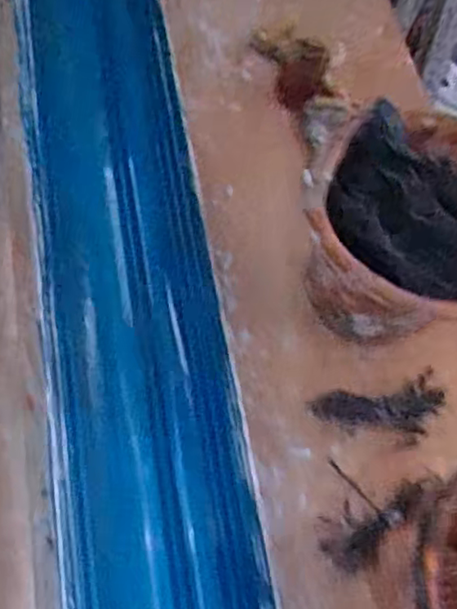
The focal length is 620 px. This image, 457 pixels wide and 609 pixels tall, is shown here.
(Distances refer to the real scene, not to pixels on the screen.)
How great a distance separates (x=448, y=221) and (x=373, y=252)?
7.3cm

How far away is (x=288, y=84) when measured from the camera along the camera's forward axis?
0.965 meters

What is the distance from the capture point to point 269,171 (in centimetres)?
99.1

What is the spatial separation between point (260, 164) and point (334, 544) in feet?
1.884

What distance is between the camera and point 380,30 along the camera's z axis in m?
1.164

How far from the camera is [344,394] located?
739 millimetres

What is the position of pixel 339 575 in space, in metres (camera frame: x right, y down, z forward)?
(0.116, 0.281, 0.627)

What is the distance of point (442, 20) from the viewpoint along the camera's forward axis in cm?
149.4

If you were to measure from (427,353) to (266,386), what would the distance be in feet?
0.617

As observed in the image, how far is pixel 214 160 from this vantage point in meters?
1.037

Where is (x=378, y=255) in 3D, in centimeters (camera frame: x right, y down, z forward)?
(15.2, -4.3, 71.5)

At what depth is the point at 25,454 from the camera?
1.454 meters

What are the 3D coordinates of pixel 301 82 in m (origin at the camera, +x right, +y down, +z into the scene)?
(0.089, -0.286, 0.958)

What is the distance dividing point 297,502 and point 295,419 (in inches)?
3.88

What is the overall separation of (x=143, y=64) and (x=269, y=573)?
0.720 meters

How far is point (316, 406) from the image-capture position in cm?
72.9

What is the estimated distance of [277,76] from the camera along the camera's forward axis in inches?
38.05
